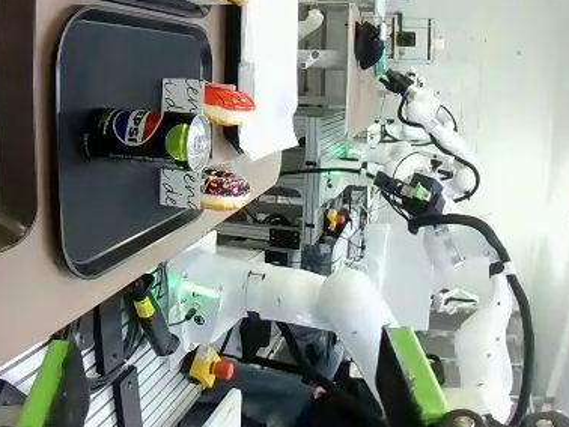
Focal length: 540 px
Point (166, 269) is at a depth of 1023 millimetres.
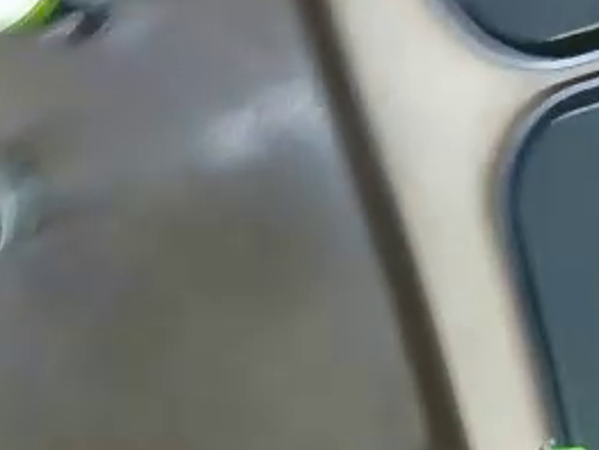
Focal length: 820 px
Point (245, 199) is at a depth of 400 millimetres.
